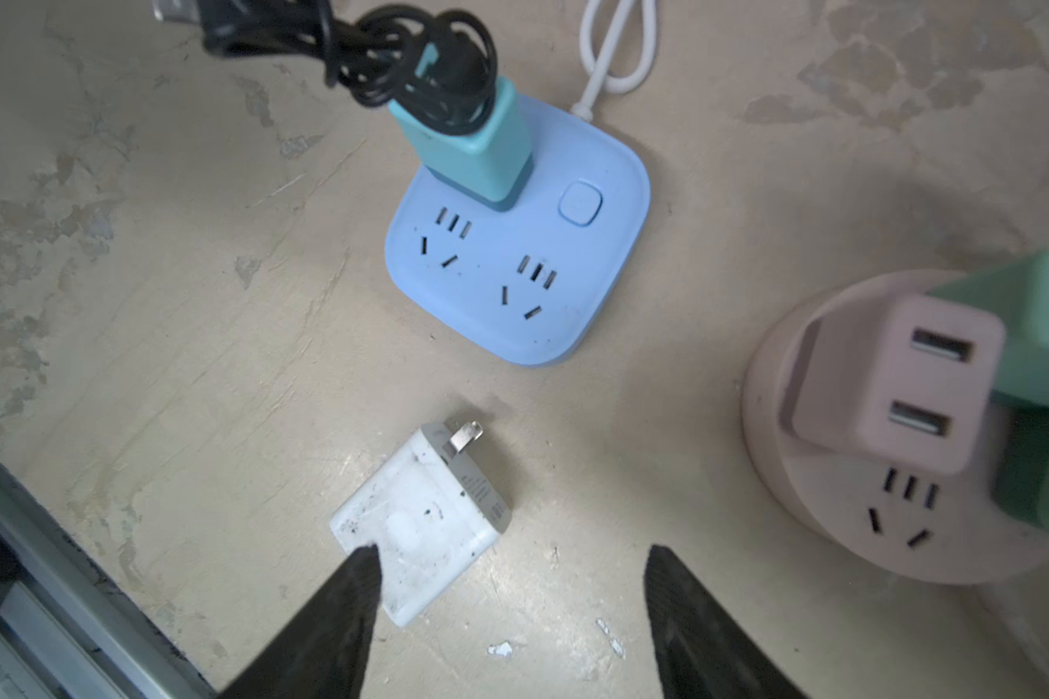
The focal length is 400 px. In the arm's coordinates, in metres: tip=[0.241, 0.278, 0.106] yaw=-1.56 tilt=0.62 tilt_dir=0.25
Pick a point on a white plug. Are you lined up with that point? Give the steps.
White plug: pixel (430, 510)
Going straight down, the gripper lands at: (547, 497)
Gap right in the picture ≈ -0.045 m
Gap up in the picture ≈ -0.001 m
Picture right, in the arm's axes = (cos(yaw), sin(yaw)) = (cos(-1.56), sin(-1.56)) = (0.011, -1.000)
Picture up, in the arm's axes = (-sin(yaw), cos(yaw)) = (1.000, 0.011)
Move = gap right · picture right + gap up · picture up = -0.045 · (0.011, -1.000) + (-0.001) · (1.000, 0.011) = (-0.001, 0.045) m
Target = tip + move = (0.241, 0.278) + (-0.001, 0.045) = (0.240, 0.323) m
Distance to move = √((-0.001)² + 0.045²) = 0.045 m
Lined up (within 0.02 m)? 0.045 ≥ 0.02, so no
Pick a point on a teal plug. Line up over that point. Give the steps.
Teal plug: pixel (484, 163)
Going straight down, the gripper lands at: (547, 497)
Gap right in the picture ≈ -0.015 m
Gap up in the picture ≈ 0.114 m
Picture right, in the arm's axes = (cos(yaw), sin(yaw)) = (cos(-1.56), sin(-1.56)) = (0.011, -1.000)
Picture up, in the arm's axes = (-sin(yaw), cos(yaw)) = (1.000, 0.011)
Move = gap right · picture right + gap up · picture up = -0.015 · (0.011, -1.000) + 0.114 · (1.000, 0.011) = (0.114, 0.016) m
Target = tip + move = (0.241, 0.278) + (0.114, 0.016) = (0.355, 0.294) m
Distance to move = √(0.114² + 0.016²) = 0.115 m
Lined up to begin with (within 0.02 m)? 0.115 ≥ 0.02, so no
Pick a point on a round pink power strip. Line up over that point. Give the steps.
Round pink power strip: pixel (921, 522)
Going straight down, the gripper lands at: (547, 497)
Gap right in the picture ≈ 0.131 m
Gap up in the picture ≈ 0.003 m
Picture right, in the arm's axes = (cos(yaw), sin(yaw)) = (cos(-1.56), sin(-1.56)) = (0.011, -1.000)
Picture up, in the arm's axes = (-sin(yaw), cos(yaw)) = (1.000, 0.011)
Move = gap right · picture right + gap up · picture up = 0.131 · (0.011, -1.000) + 0.003 · (1.000, 0.011) = (0.004, -0.131) m
Target = tip + move = (0.241, 0.278) + (0.004, -0.131) = (0.245, 0.147) m
Distance to move = √(0.004² + (-0.131)²) = 0.131 m
Lined up to begin with (within 0.02 m)? 0.131 ≥ 0.02, so no
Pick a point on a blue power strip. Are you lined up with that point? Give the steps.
Blue power strip: pixel (512, 274)
Going straight down, the gripper lands at: (547, 497)
Gap right in the picture ≈ -0.011 m
Gap up in the picture ≈ 0.090 m
Picture right, in the arm's axes = (cos(yaw), sin(yaw)) = (cos(-1.56), sin(-1.56)) = (0.011, -1.000)
Picture up, in the arm's axes = (-sin(yaw), cos(yaw)) = (1.000, 0.011)
Move = gap right · picture right + gap up · picture up = -0.011 · (0.011, -1.000) + 0.090 · (1.000, 0.011) = (0.090, 0.012) m
Target = tip + move = (0.241, 0.278) + (0.090, 0.012) = (0.331, 0.290) m
Distance to move = √(0.090² + 0.012²) = 0.091 m
Lined up (within 0.02 m)? 0.091 ≥ 0.02, so no
